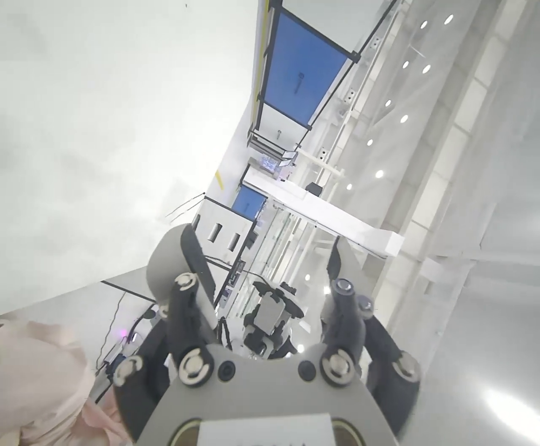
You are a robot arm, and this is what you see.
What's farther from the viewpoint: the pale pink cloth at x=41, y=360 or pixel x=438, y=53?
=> pixel x=438, y=53
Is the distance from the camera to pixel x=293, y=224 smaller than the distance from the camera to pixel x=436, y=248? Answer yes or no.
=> no
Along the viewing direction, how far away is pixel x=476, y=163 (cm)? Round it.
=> 275
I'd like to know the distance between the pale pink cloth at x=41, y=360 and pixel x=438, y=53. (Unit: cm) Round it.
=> 599
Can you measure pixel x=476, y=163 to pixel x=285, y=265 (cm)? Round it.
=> 380
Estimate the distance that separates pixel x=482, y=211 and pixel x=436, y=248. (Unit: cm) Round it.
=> 71
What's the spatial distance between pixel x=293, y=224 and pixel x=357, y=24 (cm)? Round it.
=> 370
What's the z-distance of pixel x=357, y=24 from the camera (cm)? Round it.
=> 138
